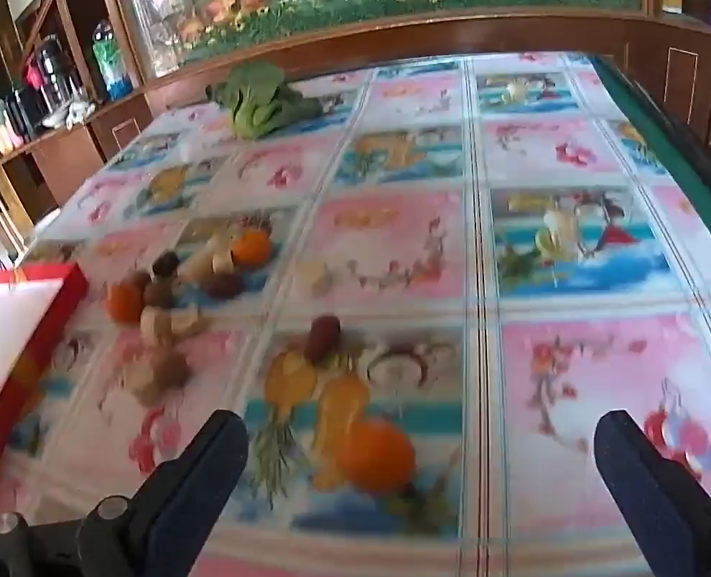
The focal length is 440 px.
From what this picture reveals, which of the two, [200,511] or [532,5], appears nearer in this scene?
[200,511]

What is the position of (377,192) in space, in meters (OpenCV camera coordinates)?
(0.018, -0.082, 0.374)

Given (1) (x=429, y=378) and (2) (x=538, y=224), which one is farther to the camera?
(2) (x=538, y=224)

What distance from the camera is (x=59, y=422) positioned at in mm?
263

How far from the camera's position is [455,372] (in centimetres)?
22.6

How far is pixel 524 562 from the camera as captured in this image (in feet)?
0.47

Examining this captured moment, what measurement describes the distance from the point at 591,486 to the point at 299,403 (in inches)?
6.06

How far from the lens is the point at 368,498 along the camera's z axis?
18.5 centimetres

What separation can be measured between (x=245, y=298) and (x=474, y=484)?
0.666 feet

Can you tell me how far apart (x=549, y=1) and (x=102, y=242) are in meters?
1.33

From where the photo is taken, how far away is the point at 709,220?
0.843 ft

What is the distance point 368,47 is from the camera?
1.19 meters

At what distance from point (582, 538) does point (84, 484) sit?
27.5 cm

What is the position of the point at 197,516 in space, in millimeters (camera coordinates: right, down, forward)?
(-34, 46, 78)

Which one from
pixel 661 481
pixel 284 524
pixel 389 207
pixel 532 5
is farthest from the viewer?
pixel 532 5

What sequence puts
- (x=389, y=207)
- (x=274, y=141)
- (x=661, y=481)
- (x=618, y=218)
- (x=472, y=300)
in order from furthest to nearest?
(x=274, y=141) → (x=389, y=207) → (x=618, y=218) → (x=472, y=300) → (x=661, y=481)

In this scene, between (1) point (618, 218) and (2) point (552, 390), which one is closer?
(2) point (552, 390)

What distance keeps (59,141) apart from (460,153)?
163.8cm

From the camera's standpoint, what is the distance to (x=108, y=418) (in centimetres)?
25.7

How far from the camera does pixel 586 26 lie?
101.4 cm

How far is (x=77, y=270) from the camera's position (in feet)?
1.21

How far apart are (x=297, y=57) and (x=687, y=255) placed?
1284 millimetres

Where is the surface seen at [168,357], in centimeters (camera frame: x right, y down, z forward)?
(-11.9, 4.2, 26.0)
